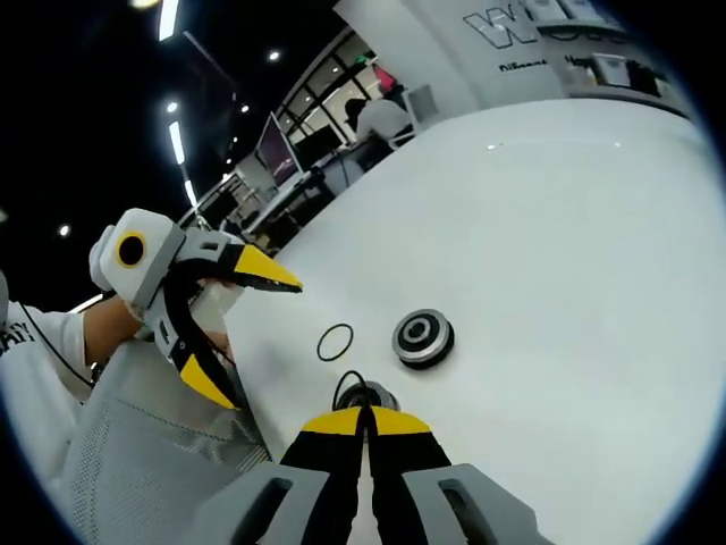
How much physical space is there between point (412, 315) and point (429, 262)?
0.083m

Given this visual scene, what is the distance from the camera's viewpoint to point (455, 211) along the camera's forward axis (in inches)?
10.85

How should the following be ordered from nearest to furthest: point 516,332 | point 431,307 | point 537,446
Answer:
1. point 537,446
2. point 516,332
3. point 431,307

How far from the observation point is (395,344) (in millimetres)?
163

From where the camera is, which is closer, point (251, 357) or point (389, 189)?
point (251, 357)

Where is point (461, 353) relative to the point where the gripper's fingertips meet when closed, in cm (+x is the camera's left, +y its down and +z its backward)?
(-6.0, -1.8, -2.4)

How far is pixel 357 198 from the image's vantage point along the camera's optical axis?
556 mm

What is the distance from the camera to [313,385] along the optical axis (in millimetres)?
204

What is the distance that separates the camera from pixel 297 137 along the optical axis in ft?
13.091

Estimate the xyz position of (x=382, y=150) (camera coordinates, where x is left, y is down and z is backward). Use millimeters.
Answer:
(-146, -1208, -1851)

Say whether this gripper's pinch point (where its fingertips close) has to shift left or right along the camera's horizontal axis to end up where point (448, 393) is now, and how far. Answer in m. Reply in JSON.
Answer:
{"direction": "right", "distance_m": 0.048}

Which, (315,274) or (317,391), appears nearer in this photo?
(317,391)

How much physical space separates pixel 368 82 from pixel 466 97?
1.984 m

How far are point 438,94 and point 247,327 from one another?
2193 mm

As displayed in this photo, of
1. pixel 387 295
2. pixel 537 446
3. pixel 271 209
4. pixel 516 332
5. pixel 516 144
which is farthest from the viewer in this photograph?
pixel 271 209

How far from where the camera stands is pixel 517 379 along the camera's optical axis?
113 millimetres

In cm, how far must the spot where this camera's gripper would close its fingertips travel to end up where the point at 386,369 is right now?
5.1

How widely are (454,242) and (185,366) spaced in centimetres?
26.9

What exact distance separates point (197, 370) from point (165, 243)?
0.102m

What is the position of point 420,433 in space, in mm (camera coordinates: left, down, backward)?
(-20, 53, -75)

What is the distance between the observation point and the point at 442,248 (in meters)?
0.241

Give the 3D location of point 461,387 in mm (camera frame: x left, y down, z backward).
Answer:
(-59, 62, -132)

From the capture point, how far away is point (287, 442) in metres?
0.169

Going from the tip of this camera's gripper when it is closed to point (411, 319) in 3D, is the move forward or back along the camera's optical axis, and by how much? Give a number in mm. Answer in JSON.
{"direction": "forward", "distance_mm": 45}

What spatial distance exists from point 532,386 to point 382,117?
2.131 m

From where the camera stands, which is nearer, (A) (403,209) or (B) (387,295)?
(B) (387,295)

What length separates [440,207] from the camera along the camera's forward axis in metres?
0.304
